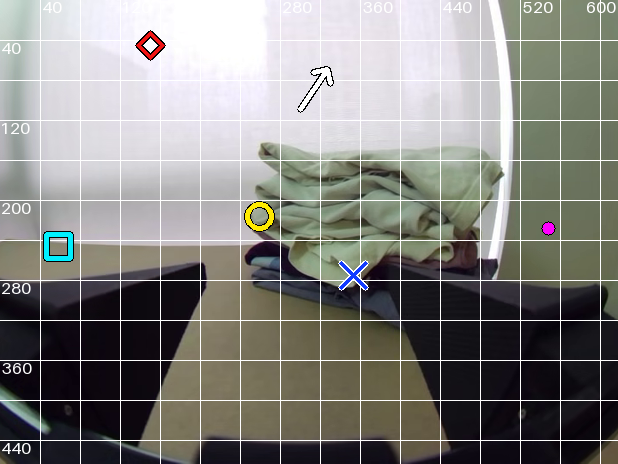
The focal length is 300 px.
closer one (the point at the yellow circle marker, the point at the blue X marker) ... The point at the blue X marker
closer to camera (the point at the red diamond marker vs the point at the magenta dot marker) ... The point at the red diamond marker
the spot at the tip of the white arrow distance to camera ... 55.5 cm
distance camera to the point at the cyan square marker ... 54.4 cm
